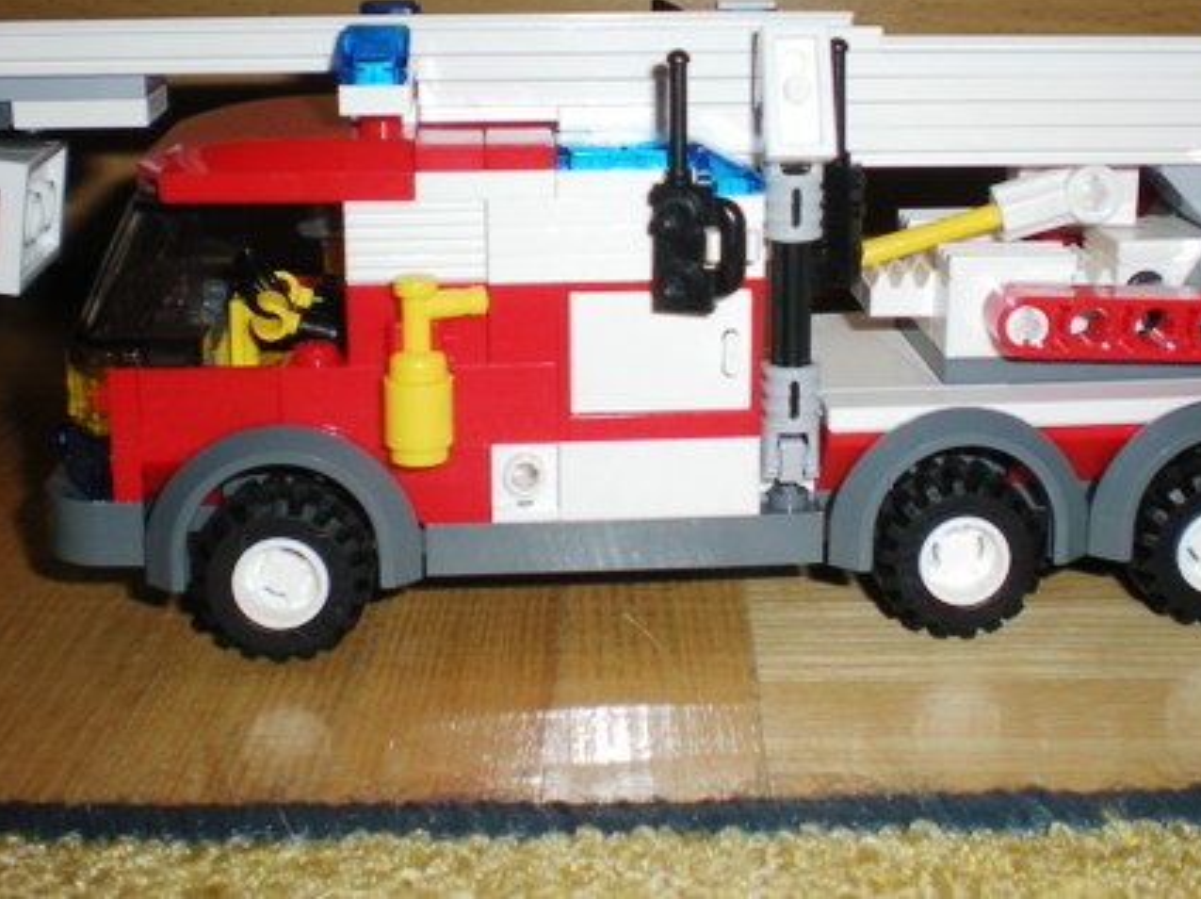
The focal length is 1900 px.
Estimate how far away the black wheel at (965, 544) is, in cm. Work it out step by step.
Edges: (958, 452), (958, 638)
True span: about 2.3 cm
Span in pixels = 638 - 452 = 186 px
Distance from the camera = focal length * true span / span in pixels = 1900 * 2.3 / 186 = 23.5 cm
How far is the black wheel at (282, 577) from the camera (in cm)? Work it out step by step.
Edges: (282, 472), (282, 660)
True span: about 2.2 cm
Span in pixels = 660 - 472 = 188 px
Distance from the camera = focal length * true span / span in pixels = 1900 * 2.2 / 188 = 22.2 cm
